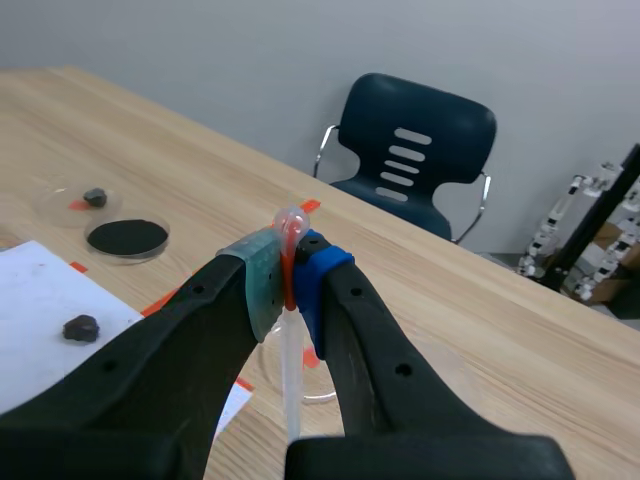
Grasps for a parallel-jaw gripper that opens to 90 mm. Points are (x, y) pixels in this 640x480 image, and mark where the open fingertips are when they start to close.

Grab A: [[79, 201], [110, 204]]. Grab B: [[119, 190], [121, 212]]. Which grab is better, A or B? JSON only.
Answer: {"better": "A", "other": "misses"}

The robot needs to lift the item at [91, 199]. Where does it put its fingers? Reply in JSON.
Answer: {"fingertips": [[63, 204], [125, 200]]}

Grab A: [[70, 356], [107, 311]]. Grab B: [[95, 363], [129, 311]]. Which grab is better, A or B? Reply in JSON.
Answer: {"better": "A", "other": "misses"}

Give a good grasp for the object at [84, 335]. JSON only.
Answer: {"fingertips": [[71, 349], [96, 313]]}

